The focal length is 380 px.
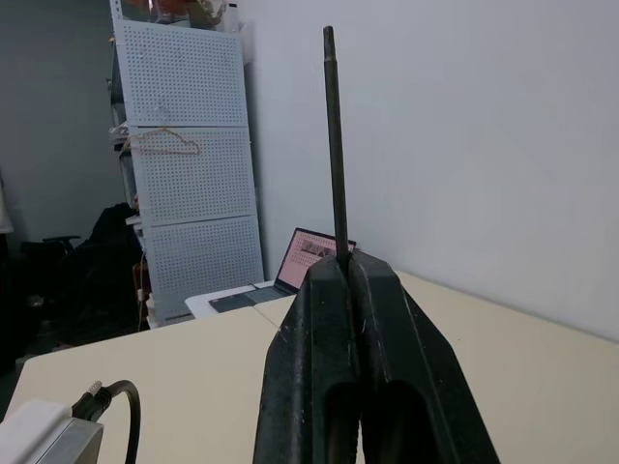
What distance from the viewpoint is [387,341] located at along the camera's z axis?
0.06 metres

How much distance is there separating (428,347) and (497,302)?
758 mm

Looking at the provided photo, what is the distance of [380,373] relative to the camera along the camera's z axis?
2.38 inches

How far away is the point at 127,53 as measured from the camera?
1.24 m

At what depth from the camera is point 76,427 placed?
0.14 meters

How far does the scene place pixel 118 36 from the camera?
1223 mm

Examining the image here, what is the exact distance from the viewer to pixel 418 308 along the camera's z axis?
72 millimetres

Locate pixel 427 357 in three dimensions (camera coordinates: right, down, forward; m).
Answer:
(0.020, 0.021, 0.063)

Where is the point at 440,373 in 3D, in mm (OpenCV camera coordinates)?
(22, 23, 62)

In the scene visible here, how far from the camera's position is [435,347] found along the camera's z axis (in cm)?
6.5

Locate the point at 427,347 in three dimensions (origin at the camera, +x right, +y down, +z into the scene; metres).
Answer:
(0.021, 0.020, 0.065)

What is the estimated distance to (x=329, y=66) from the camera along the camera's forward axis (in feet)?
0.29

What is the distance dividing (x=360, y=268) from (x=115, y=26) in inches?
57.62

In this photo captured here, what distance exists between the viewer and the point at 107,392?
17.3cm
